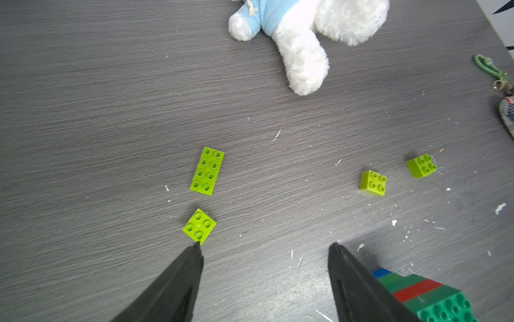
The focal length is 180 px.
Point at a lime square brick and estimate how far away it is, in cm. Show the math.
Position in the image: (199, 226)
Opposite edges: (190, 219), (209, 233)
Apparent size = √((209 − 190)² + (233 − 219)²) = 24 px
Physical size ≈ 3.2 cm
Distance from the camera = focal length × physical size ÷ apparent size = 180 × 3.2 ÷ 24 = 24.0 cm
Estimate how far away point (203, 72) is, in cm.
31.8
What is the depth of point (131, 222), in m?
0.244
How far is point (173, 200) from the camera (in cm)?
25.8
